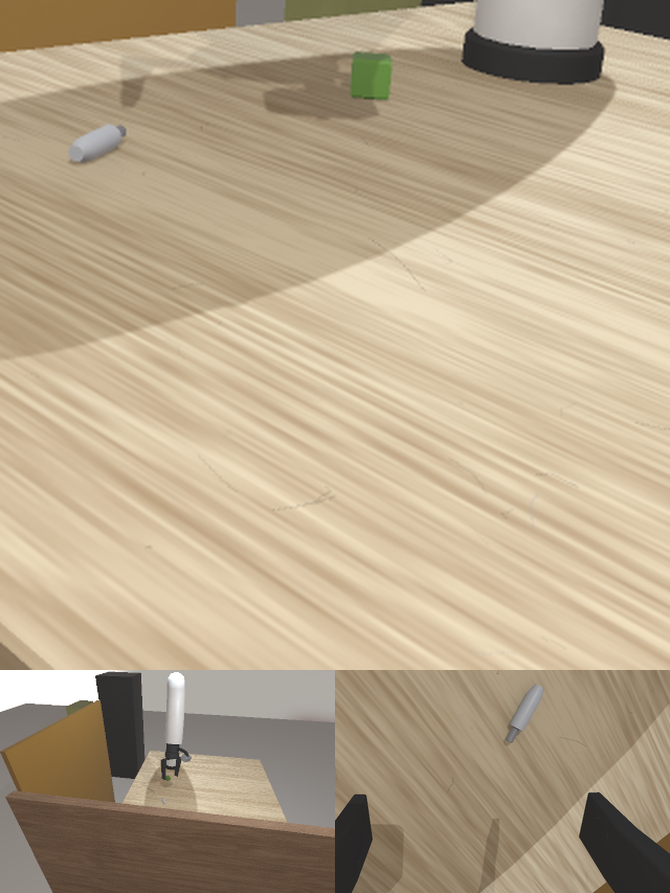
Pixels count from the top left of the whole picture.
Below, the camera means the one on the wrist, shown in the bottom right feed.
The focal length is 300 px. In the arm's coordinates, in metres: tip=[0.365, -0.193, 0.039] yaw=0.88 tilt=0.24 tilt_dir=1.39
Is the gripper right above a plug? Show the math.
Plug: pixel (525, 711)
Spot straight below the gripper: (436, 749)
Error right in the image ≈ 0.061 m
Error up in the image ≈ 0.025 m
Image right, in the arm's axes = (cos(yaw), sin(yaw)) = (cos(0.88), sin(0.88)) = (0.637, 0.771)
Image up, in the arm's axes = (-sin(yaw), cos(yaw)) = (-0.771, 0.637)
Move = error right × image right + error up × image up = 0.061 × (0.637, 0.771) + 0.025 × (-0.771, 0.637) = (0.020, 0.063) m
Goal = tip + move = (0.365, -0.193) + (0.020, 0.063) = (0.385, -0.130) m
Length of the move = √(0.020² + 0.063²) = 0.066 m
Lined up (within 0.02 m)? 0.066 ≥ 0.02, so no
